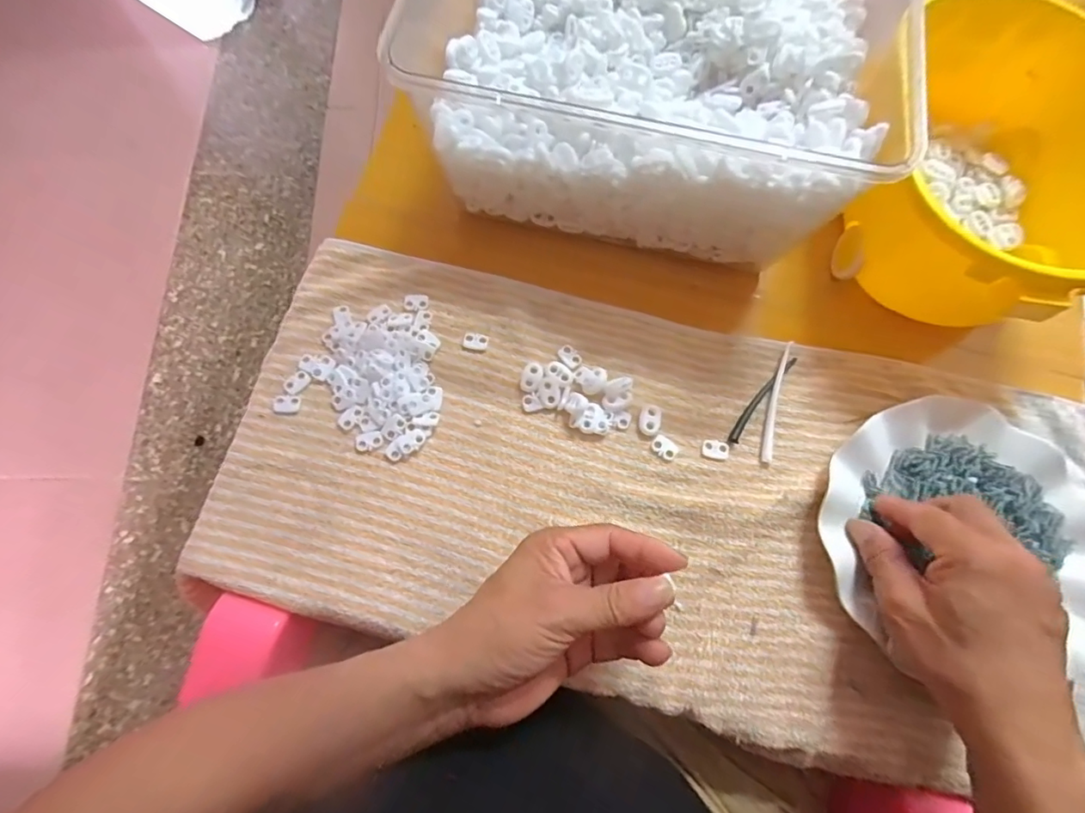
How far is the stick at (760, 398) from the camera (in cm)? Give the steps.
Opposite edges: (790, 358), (728, 444)
Real span ~ 7.8 cm
Span in the image = sqrt((790 - 728)**2 + (444 - 358)**2) = 106 px
Focal length ~ 510 px
Depth = focal length * real span / span in the image = 510 * 7.8 / 106 = 37.5 cm
